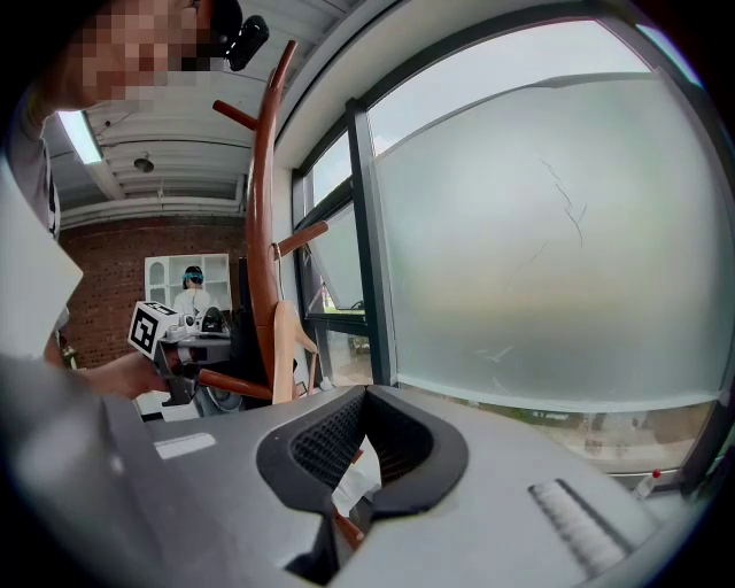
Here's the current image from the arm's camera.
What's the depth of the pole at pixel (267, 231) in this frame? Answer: around 7.3 inches
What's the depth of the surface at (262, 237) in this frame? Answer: around 7.2 inches
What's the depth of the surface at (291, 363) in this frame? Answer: around 6.4 inches
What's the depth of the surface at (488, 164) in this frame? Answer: around 18.8 inches
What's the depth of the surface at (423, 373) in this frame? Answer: around 32.1 inches
